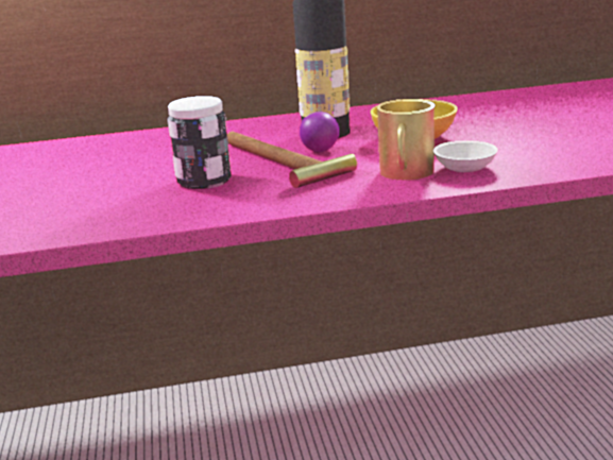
Give the depth of the ball at 319,132 relative to the camera. A rough figure will do.
51 in
is the mug at 406,139 further away than 30 in from cam
Reply YES or NO.
YES
What distance separates the spot at pixel 199,222 from the camera? A rough figure will do.
42 in
Between the jar at 200,142 and the spot at pixel 255,295, how far is it? A rough figure will do.
30 in
Say whether the spot at pixel 187,385 sits closer to the lens than the spot at pixel 186,152 does. Reply YES or NO.
NO
How far would I have to move to get from the hammer at 293,160 to the mug at 406,139 in a straight line? A rough figure will do.
7 in
Work out how far the jar at 200,142 is from the camera's viewpoint. A rough figure will do.
46 in
Which is the closer of the two, the spot at pixel 423,170 or the spot at pixel 294,91?
the spot at pixel 423,170
